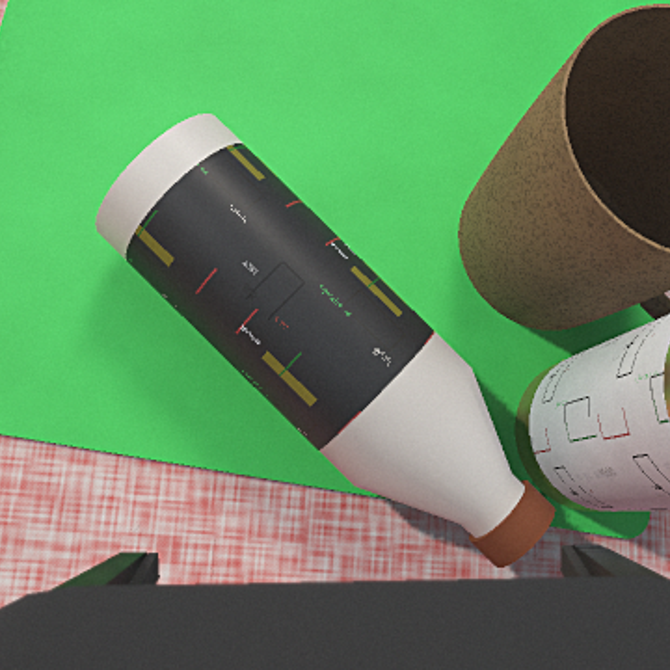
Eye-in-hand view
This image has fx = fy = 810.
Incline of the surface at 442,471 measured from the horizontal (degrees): 35 deg
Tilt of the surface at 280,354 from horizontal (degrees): 43 deg
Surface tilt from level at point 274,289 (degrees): 15 deg
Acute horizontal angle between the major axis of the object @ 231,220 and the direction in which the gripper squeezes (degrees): 44 deg
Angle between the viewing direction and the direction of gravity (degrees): 16 deg
